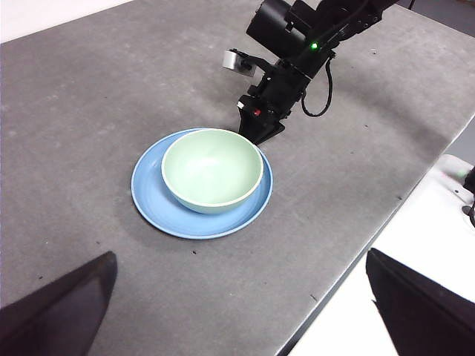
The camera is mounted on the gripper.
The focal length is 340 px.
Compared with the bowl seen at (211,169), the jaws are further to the right in the image.
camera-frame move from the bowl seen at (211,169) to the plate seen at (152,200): 0.080 m to the left, 0.045 m down and 0.041 m back
